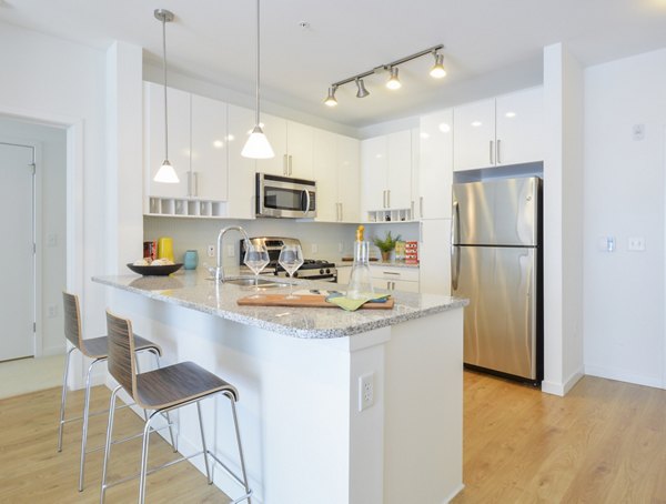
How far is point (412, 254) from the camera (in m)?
4.473
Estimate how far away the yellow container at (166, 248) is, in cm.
344.1
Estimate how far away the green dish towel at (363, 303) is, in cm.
152.8
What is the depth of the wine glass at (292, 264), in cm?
210.0
